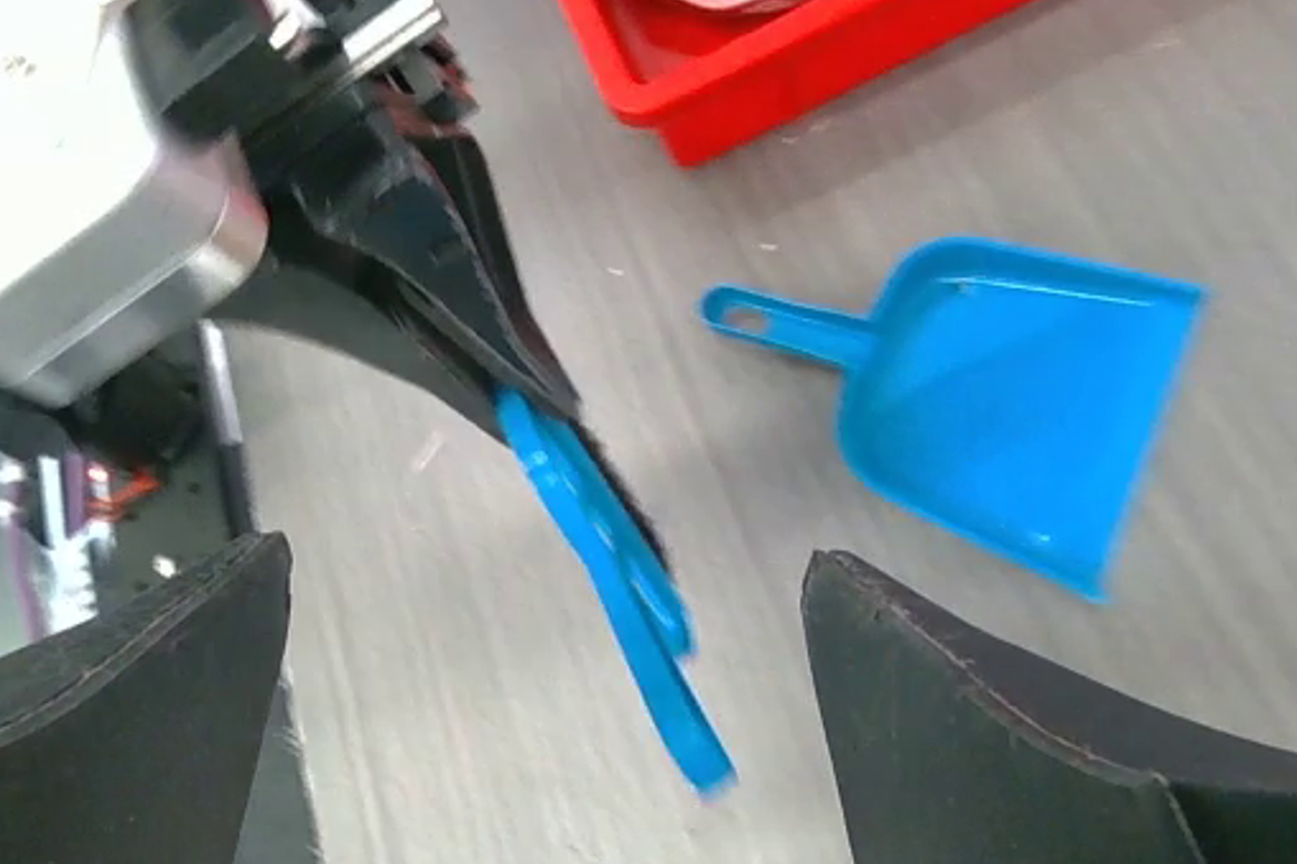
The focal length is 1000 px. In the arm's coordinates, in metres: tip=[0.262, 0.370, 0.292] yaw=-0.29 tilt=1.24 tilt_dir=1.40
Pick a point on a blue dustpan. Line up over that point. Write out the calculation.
Blue dustpan: at (1007, 365)
Spot straight below the gripper: (786, 708)
Error right in the image ≈ 0.098 m
Error up in the image ≈ 0.132 m
Image right, in the arm's axes = (cos(yaw), sin(yaw)) = (cos(-0.29), sin(-0.29)) = (0.958, -0.286)
Image up, in the arm's axes = (-sin(yaw), cos(yaw)) = (0.286, 0.958)
Move = error right × image right + error up × image up = 0.098 × (0.958, -0.286) + 0.132 × (0.286, 0.958) = (0.132, 0.098) m
Goal = tip + move = (0.262, 0.370) + (0.132, 0.098) = (0.394, 0.468) m
Distance to move = √(0.132² + 0.098²) = 0.164 m
Lined up before moving (within 0.02 m)? 0.164 ≥ 0.02, so no
